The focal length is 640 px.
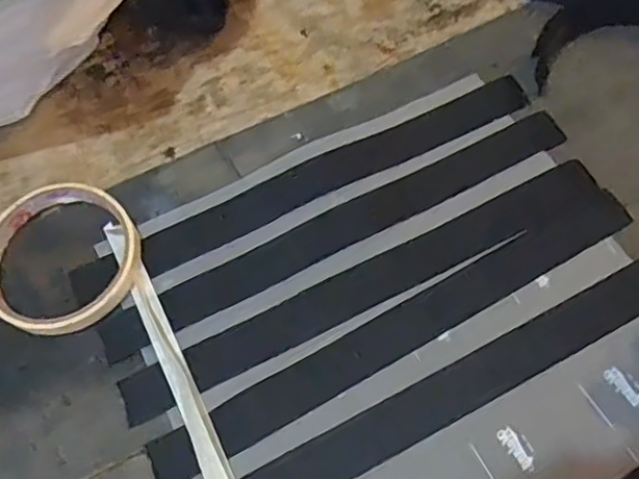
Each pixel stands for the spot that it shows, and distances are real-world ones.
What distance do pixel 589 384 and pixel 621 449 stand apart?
3.3cm

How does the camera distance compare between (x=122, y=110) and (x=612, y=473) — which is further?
(x=122, y=110)

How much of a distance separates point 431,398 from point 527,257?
0.094 metres

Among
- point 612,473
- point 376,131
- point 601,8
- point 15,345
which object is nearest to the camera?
point 612,473

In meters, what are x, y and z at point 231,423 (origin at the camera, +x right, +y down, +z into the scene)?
(-0.044, 0.092, 0.319)

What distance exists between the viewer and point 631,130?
0.387 m

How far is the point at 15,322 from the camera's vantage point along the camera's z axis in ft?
1.119

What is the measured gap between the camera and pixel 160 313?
34.4cm

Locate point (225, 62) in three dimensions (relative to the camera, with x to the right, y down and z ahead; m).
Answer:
(-0.062, -0.117, 0.420)

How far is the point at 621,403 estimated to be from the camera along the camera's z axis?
1.011 ft

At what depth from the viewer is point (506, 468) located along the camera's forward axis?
300mm

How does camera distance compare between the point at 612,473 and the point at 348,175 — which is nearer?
the point at 612,473

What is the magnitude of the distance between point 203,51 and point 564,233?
0.842 ft

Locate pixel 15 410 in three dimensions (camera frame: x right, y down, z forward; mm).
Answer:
(-157, 88, 327)

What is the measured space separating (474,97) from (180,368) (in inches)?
9.57

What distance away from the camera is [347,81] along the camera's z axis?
1.348 feet

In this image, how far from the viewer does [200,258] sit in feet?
1.183

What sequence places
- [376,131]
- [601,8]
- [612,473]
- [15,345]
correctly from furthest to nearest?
[601,8] > [376,131] > [15,345] > [612,473]

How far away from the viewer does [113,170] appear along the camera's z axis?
0.387 metres

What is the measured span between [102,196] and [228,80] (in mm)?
114

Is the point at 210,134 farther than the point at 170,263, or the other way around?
the point at 210,134

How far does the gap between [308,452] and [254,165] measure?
0.169m

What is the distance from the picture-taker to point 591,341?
326 mm
